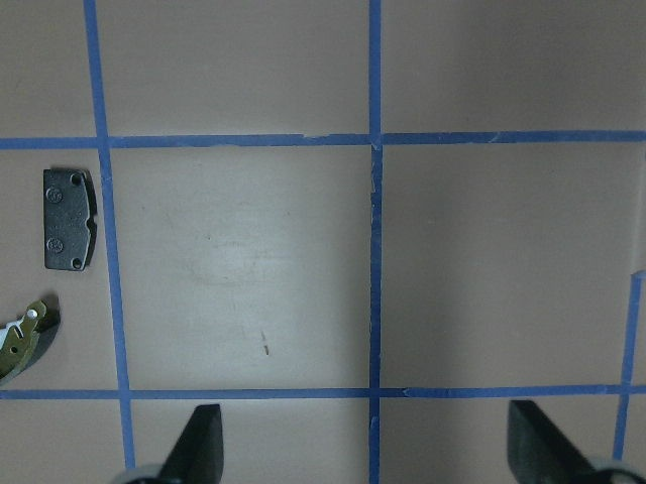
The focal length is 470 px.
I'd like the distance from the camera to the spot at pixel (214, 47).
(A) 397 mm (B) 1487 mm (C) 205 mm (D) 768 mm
A

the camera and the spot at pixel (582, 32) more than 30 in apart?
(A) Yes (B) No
B

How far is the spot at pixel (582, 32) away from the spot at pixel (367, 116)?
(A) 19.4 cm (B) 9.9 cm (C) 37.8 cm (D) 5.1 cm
A

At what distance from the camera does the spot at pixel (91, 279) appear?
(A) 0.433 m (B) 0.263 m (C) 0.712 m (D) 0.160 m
A

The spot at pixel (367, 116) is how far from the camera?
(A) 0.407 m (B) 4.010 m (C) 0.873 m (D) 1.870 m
A

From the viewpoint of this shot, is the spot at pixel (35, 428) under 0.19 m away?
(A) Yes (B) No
B

